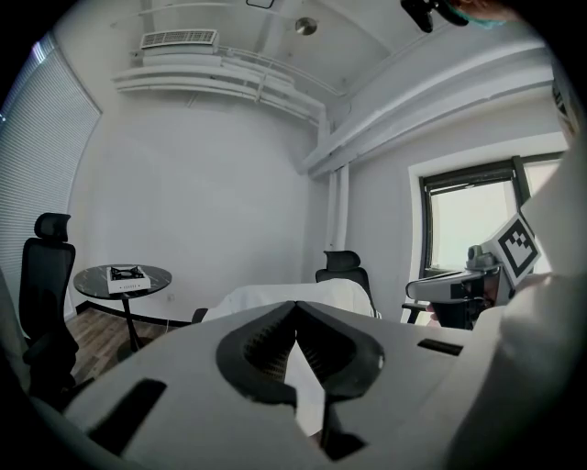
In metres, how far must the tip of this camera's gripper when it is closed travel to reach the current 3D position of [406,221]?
1.28

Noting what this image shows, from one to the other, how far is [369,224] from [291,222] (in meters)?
0.91

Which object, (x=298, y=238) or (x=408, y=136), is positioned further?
(x=298, y=238)

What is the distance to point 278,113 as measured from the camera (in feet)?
5.47

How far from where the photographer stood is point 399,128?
748mm

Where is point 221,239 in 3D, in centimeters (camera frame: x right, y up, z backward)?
(-77.8, -5.9, -139.9)

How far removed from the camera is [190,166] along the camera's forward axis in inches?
48.74

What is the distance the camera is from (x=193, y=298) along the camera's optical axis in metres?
1.25

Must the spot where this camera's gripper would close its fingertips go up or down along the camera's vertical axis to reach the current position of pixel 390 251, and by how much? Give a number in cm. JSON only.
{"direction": "down", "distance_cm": 10.9}

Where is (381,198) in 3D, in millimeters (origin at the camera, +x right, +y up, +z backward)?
(854, 341, -1200)

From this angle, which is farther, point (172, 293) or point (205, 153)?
point (205, 153)

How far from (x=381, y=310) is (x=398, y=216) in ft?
2.85

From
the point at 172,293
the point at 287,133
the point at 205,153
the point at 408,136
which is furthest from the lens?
the point at 287,133

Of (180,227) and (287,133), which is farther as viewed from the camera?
(287,133)

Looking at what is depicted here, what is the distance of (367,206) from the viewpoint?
4.402 feet

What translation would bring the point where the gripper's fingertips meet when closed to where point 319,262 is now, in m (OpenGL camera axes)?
(0.363, -0.364, -1.811)

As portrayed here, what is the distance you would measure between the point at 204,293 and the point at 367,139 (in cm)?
222.2

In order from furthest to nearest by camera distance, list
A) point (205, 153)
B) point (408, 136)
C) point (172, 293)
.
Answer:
point (205, 153), point (172, 293), point (408, 136)

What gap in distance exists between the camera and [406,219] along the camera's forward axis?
3.181ft

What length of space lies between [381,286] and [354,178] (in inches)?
48.07

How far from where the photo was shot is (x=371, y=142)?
38.71 inches

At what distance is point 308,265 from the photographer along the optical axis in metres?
1.85

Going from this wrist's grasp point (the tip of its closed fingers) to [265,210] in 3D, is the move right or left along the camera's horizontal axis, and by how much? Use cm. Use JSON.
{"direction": "left", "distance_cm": 33.9}

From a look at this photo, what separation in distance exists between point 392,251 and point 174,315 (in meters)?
2.31

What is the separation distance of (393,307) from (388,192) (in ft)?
3.44

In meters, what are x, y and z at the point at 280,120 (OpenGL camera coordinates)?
(-0.193, 1.645, -1.683)

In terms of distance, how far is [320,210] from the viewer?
193.4cm
